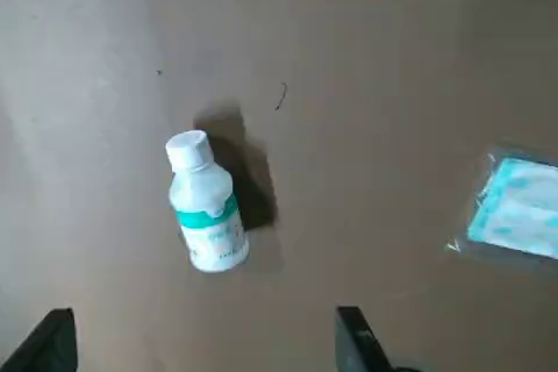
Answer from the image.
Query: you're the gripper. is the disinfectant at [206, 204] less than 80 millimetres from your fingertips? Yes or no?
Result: no
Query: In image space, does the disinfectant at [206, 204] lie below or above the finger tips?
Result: above
